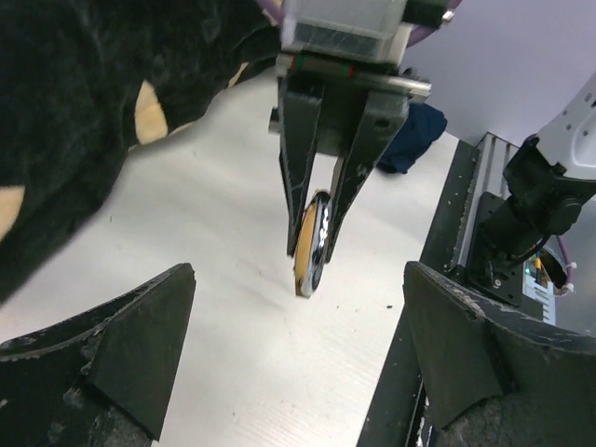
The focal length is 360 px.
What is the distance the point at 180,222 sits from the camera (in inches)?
15.29

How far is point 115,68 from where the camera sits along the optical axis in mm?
339

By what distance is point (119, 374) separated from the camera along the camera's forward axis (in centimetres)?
8.7

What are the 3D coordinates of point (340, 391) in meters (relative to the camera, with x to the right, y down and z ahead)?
(0.032, 0.147, 0.316)

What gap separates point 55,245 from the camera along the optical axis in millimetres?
318

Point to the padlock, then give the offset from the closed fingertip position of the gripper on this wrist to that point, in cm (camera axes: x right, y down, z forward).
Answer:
(307, 256), offset (0.5, 0.0, 5.7)

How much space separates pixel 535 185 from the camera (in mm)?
393

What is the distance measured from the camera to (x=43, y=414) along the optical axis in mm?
62

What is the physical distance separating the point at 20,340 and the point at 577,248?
0.664m

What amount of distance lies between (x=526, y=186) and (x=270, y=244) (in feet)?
0.964

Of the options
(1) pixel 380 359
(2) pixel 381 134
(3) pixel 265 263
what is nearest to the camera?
(2) pixel 381 134

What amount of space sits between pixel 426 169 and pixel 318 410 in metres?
0.407

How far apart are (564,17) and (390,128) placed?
1.931 ft

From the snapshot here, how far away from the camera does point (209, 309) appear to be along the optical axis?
333 millimetres

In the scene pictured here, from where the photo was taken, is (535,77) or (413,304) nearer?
(413,304)

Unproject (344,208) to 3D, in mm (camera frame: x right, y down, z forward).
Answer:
(25, -9, 227)

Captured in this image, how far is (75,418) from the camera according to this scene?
70 mm

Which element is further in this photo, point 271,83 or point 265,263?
point 271,83
